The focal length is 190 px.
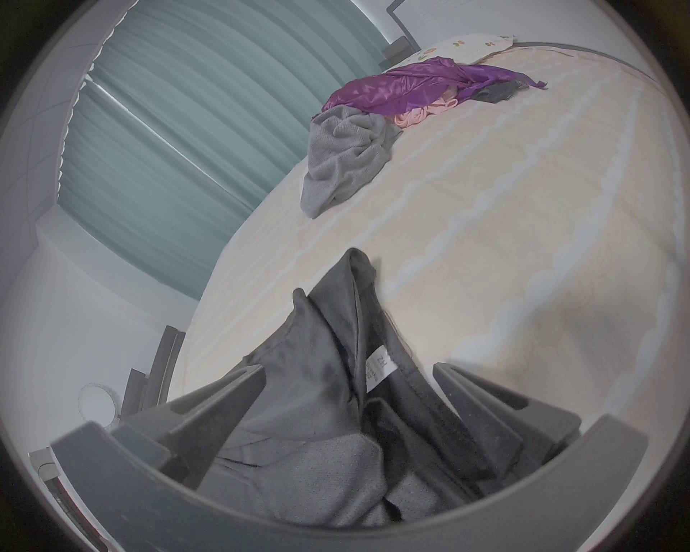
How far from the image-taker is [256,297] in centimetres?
32.3

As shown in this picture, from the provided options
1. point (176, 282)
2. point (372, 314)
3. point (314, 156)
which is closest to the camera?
point (372, 314)

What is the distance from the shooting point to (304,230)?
0.319 metres

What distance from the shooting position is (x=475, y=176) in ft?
0.456

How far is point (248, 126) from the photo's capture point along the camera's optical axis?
1.013 m

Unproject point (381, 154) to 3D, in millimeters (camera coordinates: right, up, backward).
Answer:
(56, 185, -250)

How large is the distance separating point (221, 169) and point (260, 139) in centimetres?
38.6

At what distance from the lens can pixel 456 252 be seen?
0.404ft

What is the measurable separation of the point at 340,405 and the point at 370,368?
3.0 centimetres

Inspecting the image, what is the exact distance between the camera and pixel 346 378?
104 mm

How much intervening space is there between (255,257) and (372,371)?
1.454 ft

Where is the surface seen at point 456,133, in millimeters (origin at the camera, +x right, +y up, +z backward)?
(150, 191, -189)

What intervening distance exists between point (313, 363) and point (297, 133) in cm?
151.4

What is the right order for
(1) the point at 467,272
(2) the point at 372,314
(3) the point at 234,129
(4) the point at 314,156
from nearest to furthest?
(1) the point at 467,272, (2) the point at 372,314, (4) the point at 314,156, (3) the point at 234,129

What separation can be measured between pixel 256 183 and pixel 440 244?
5.176 ft

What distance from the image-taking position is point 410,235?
0.525 feet

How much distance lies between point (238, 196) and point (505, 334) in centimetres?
173.0

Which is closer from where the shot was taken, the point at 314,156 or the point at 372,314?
the point at 372,314

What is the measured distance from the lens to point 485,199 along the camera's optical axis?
123mm

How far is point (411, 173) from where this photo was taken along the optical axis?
205 mm

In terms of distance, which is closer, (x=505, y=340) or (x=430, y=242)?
(x=505, y=340)

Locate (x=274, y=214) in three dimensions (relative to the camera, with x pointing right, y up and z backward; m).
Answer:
(-0.234, 0.206, -0.582)

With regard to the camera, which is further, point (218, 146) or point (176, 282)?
point (176, 282)
